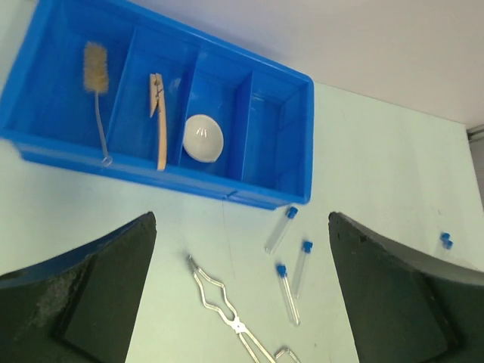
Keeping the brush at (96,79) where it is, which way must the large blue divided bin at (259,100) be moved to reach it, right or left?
left
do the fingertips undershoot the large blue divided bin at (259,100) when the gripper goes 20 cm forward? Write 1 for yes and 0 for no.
1
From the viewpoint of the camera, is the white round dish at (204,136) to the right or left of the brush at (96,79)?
right
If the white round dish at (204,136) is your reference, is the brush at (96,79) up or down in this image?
up
